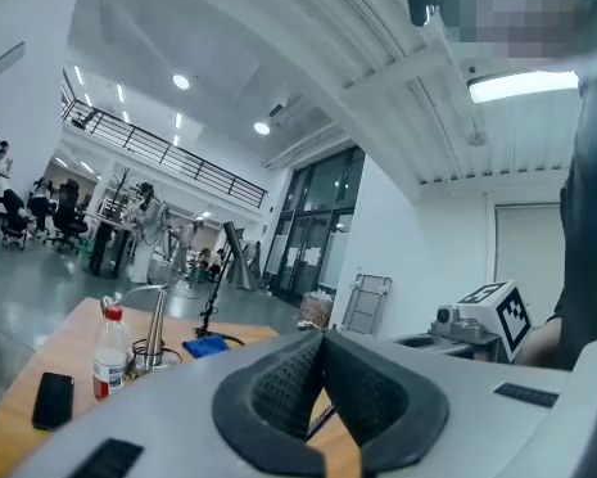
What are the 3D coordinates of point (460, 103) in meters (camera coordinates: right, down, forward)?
(1.461, -1.278, 1.206)

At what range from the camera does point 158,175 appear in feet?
14.336

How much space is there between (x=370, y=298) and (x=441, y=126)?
2.513 m

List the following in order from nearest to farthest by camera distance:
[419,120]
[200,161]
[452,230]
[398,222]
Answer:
[419,120], [452,230], [398,222], [200,161]

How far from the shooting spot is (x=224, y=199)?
5188 mm

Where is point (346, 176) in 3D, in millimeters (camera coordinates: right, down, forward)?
(1099, -1475, 4334)

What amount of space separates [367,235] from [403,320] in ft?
5.016

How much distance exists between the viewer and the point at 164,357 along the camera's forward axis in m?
0.501

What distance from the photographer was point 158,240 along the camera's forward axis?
8.692 feet

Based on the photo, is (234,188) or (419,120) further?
(234,188)

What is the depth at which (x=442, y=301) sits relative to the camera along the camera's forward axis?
6.686 feet

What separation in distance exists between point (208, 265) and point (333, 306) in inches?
112.97

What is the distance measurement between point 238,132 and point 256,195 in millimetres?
1846

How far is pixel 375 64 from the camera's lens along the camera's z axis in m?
1.235

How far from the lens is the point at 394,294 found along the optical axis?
8.383 feet

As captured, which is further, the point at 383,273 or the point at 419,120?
the point at 383,273

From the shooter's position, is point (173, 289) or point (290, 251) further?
point (290, 251)

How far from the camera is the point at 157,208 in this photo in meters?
2.564

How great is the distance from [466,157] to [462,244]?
1148mm

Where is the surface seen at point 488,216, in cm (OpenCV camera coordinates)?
(250.3, -30.3, 186.3)

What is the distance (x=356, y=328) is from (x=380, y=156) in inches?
99.21

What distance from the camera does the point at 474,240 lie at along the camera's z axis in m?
1.943

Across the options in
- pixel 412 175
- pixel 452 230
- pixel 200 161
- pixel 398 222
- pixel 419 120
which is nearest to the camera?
pixel 419 120
